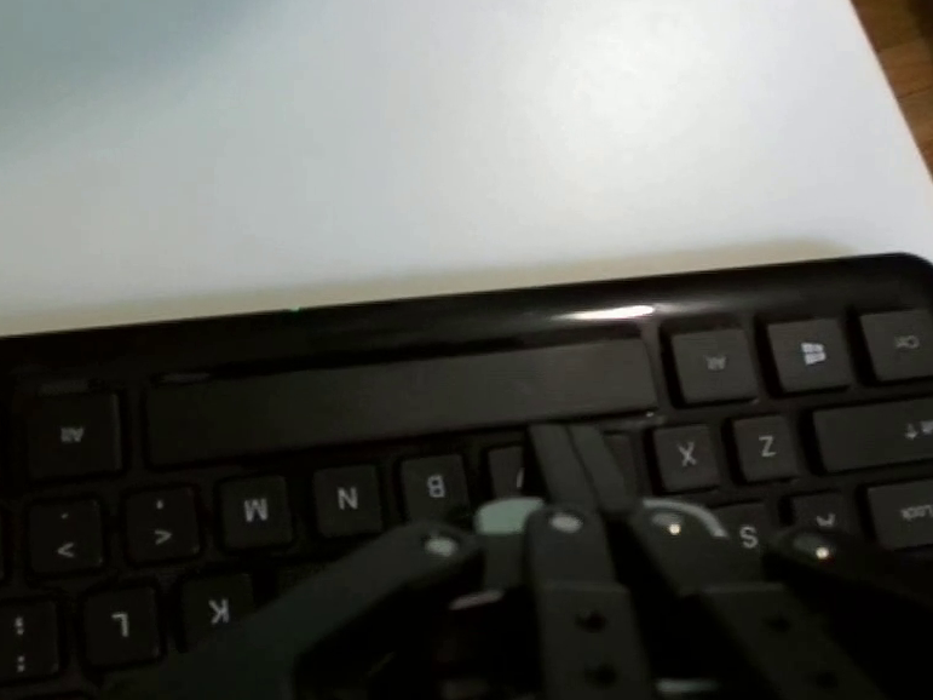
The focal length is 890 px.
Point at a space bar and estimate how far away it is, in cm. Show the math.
Position in the image: (226, 418)
Edge pixels: (148, 428), (652, 370)
Span in the image = sqrt((652 - 148)^2 + (428 - 370)^2) = 507 px
True span ≈ 11.2 cm
Depth = focal length * true span / span in the image = 890 * 11.2 / 507 = 19.7 cm
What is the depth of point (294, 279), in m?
0.213
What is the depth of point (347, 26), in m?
0.227
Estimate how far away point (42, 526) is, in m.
0.181
